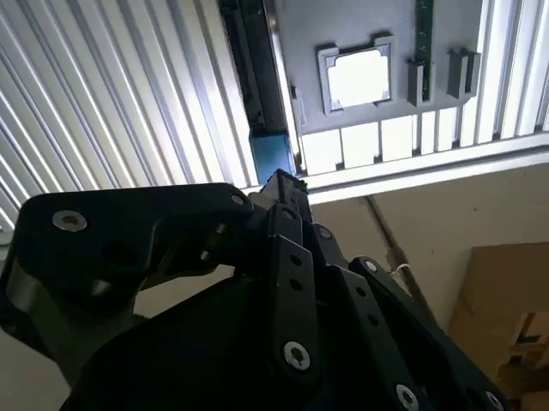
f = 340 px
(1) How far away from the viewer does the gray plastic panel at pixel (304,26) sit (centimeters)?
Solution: 27.7 centimetres
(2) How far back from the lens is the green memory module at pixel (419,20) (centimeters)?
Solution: 27.4 centimetres
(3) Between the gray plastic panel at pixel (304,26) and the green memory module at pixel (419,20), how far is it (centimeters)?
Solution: 9.4 centimetres
